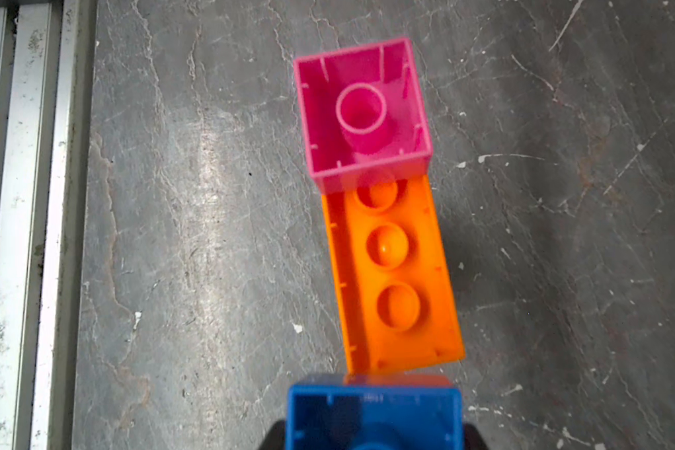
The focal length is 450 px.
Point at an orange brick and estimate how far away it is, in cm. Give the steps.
Position in the image: (393, 285)
Edge pixels: (335, 287), (446, 266)
Size in the image = sqrt((446 - 335)^2 + (287 - 266)^2) = 113 px
True size: about 3.1 cm
Distance from the camera = focal length * true size / size in the image = 450 * 3.1 / 113 = 12.3 cm
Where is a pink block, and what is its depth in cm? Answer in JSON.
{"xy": [361, 110], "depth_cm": 11.9}
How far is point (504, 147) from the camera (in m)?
0.267
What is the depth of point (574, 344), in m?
0.244
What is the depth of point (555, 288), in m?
0.250
